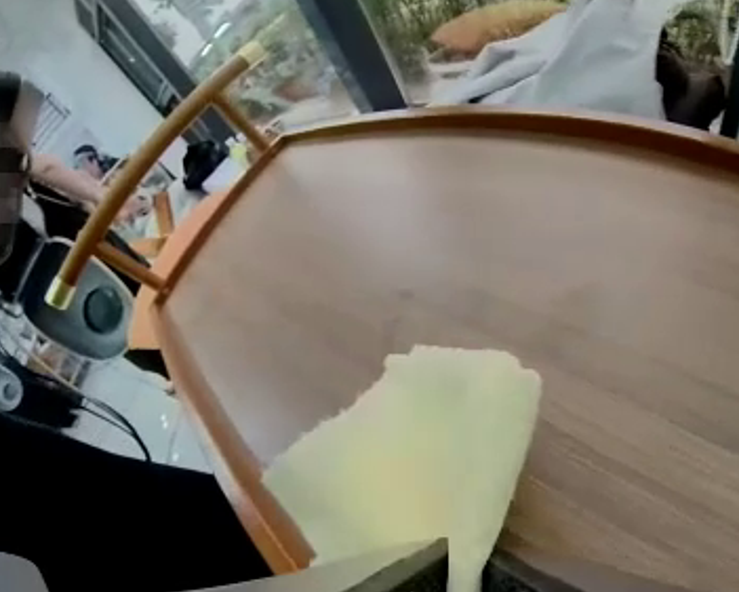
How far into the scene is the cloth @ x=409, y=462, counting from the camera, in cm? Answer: 10.2 centimeters.
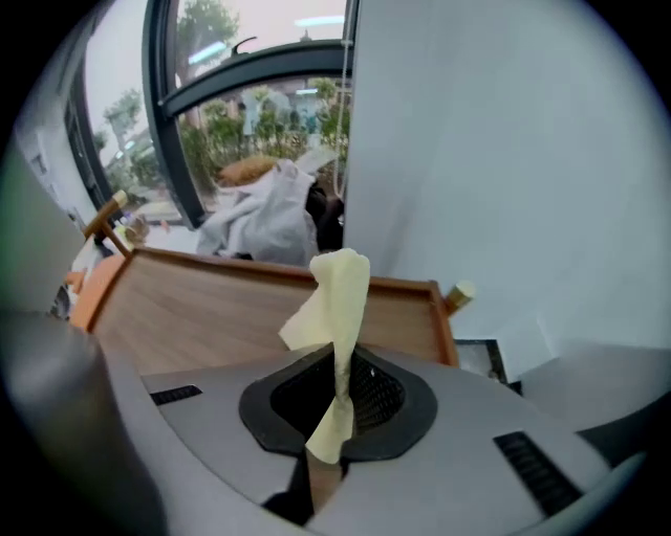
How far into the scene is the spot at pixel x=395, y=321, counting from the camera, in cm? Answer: 16.6 centimeters.
